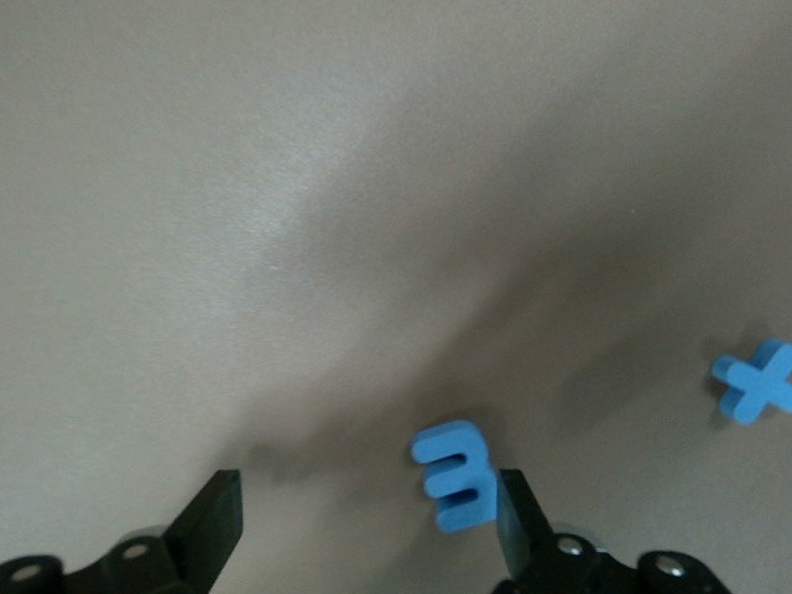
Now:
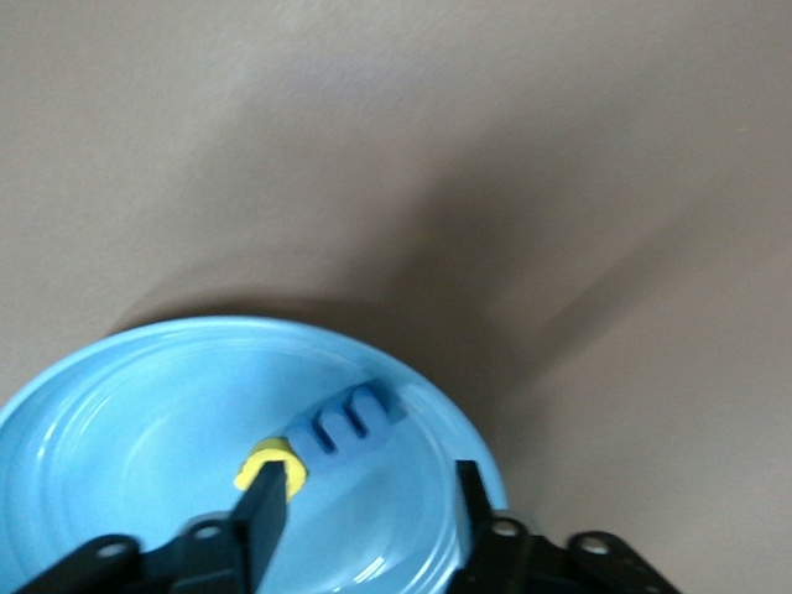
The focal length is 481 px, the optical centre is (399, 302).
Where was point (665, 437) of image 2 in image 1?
out of view
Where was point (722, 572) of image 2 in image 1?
out of view
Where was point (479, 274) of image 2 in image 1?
out of view
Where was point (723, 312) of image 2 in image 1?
out of view
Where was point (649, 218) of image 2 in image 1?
out of view
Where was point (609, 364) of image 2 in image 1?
out of view
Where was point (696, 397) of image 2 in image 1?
out of view
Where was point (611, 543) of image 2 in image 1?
on the gripper
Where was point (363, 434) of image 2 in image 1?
out of view
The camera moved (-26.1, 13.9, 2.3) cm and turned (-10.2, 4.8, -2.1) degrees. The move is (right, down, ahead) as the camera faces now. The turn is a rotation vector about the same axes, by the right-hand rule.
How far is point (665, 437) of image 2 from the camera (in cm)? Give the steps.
Same point in image 1: out of view, so can't triangulate
Depth ≈ 20.5 cm
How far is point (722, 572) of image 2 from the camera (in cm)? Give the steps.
Same point in image 1: out of view, so can't triangulate
Depth ≈ 23.5 cm
